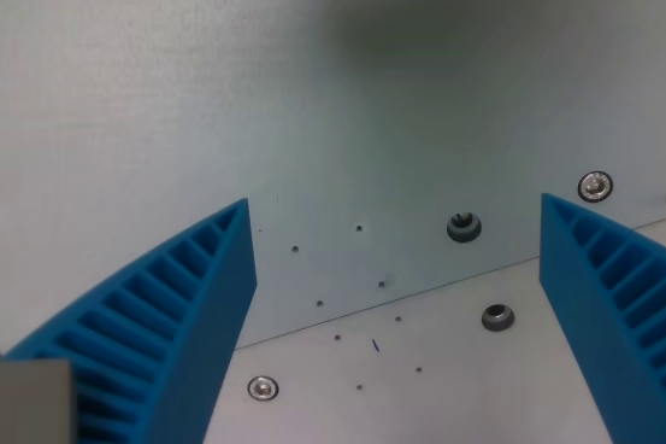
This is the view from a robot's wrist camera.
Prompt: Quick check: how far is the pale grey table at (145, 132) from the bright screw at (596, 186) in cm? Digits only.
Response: 22.1

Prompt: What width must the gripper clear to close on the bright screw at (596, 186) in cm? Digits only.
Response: 1.6

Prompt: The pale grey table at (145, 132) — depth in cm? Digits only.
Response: 34.9

